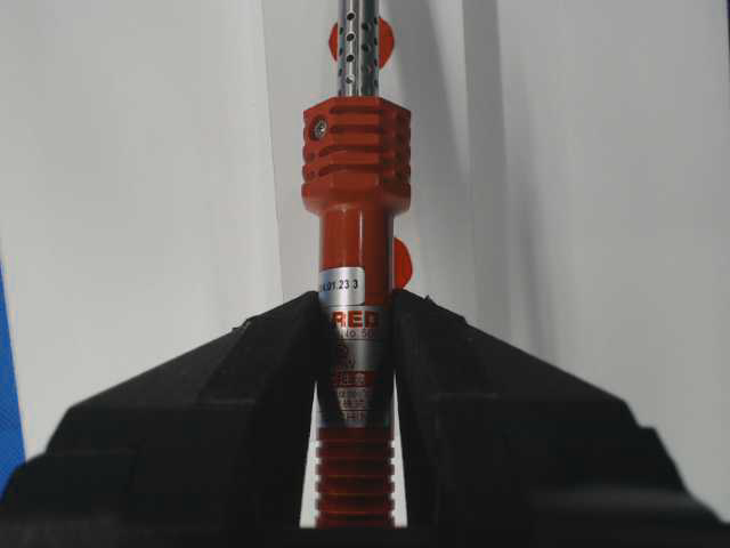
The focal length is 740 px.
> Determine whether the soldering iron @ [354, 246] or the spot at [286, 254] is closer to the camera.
soldering iron @ [354, 246]
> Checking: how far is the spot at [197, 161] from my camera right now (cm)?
23.3
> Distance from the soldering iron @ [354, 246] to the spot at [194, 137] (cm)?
10.0
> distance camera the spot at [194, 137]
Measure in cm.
23.2
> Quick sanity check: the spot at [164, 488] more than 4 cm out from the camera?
Yes.
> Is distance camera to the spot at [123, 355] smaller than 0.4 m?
Yes.
